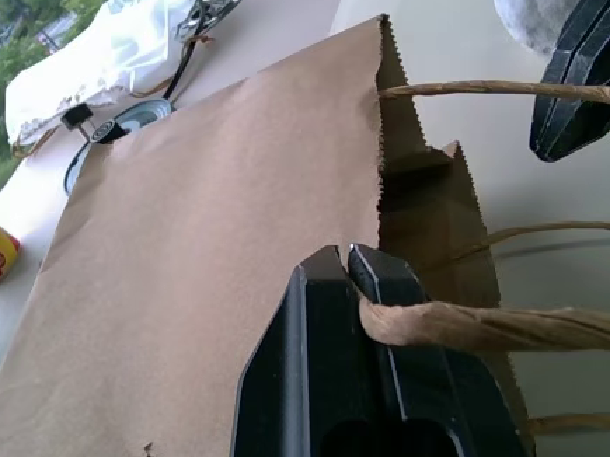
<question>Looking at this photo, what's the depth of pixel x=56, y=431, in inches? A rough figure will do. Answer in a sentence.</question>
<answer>The camera is separated from pixel x=56, y=431 by 6 in.</answer>
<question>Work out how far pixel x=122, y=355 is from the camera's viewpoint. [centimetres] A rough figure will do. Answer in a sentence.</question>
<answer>Along the camera's viewing axis, pixel x=122, y=355 is 16 cm out.</answer>
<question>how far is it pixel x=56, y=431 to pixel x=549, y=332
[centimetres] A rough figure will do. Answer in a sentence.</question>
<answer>The 3D distance between pixel x=56, y=431 and pixel x=549, y=332 comes to 14 cm.</answer>
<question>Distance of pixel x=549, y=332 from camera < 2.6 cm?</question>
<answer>no</answer>
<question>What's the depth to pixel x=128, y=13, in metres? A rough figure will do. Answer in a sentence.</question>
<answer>From the lens, pixel x=128, y=13 is about 0.57 m away.</answer>
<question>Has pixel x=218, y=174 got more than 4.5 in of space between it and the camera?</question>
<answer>yes</answer>
